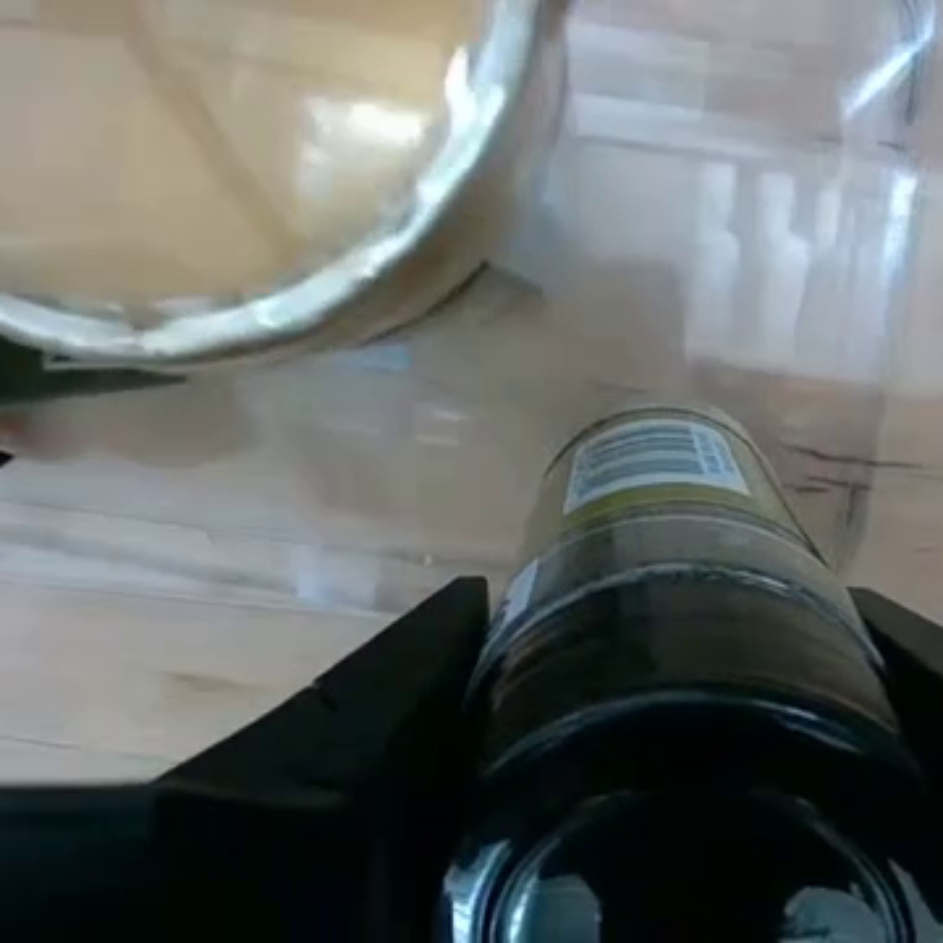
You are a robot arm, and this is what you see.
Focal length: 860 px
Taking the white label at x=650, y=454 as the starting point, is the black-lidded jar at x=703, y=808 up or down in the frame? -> down
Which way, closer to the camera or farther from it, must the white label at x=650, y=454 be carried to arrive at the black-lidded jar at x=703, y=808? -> closer
